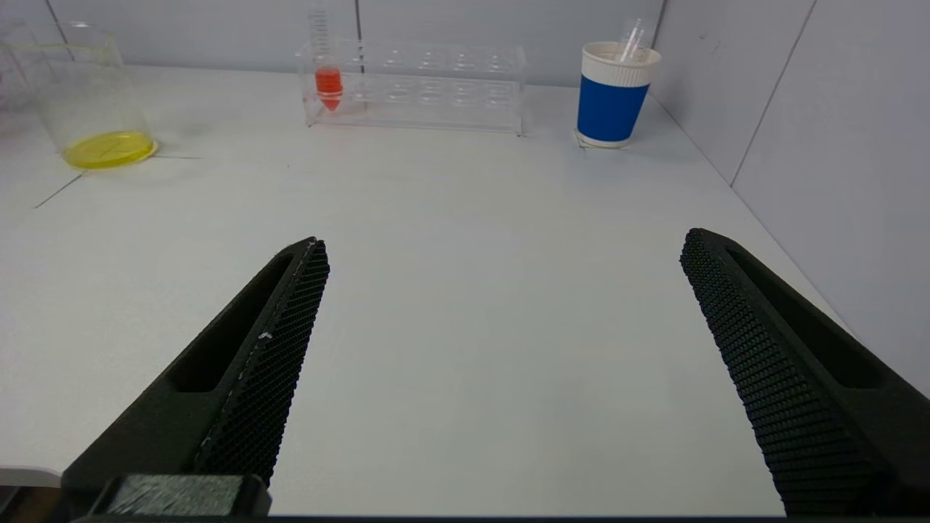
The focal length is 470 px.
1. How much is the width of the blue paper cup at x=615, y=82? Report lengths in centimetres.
roughly 6.3 centimetres
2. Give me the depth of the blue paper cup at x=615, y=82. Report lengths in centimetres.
45.3 centimetres, roughly.
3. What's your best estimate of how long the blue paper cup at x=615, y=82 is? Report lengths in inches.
Roughly 4.3 inches at its longest.
